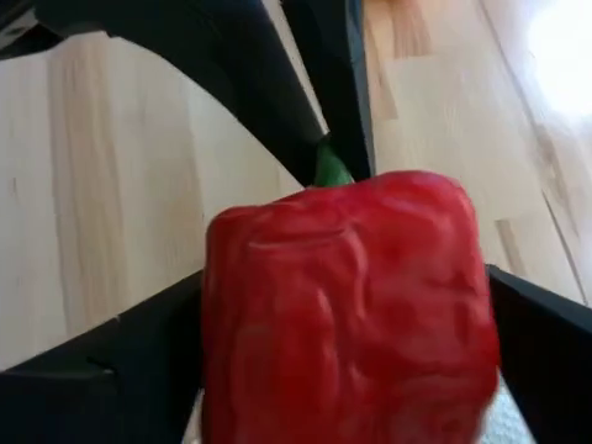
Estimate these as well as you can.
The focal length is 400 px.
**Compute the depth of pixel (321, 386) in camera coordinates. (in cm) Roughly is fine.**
about 7 centimeters

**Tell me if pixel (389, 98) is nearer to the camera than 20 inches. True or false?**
true

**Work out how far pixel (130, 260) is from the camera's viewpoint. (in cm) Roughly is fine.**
about 22 centimeters

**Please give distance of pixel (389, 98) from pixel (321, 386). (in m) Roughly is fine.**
about 0.24 meters

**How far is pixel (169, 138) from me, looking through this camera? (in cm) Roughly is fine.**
about 25 centimeters

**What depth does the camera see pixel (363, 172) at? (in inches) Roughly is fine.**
about 4 inches

